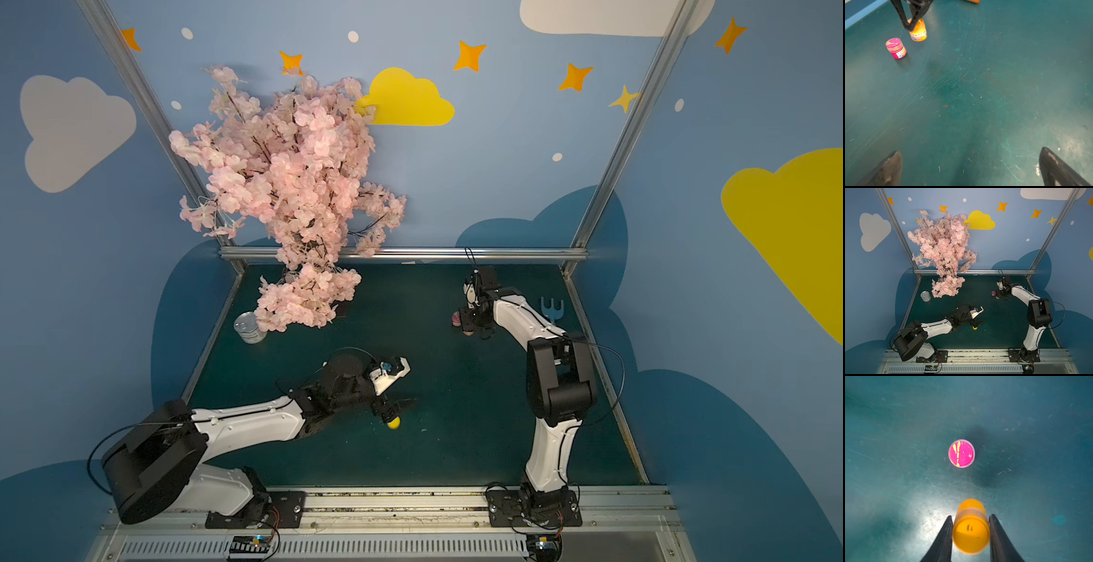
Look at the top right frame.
State the lateral offset of the short pink jar at (895, 47) with respect to the gripper tips. Answer in cm. left: 16.0 cm
how far ahead along the gripper direction is the short pink jar at (895, 47)
Answer in cm. 23.0 cm
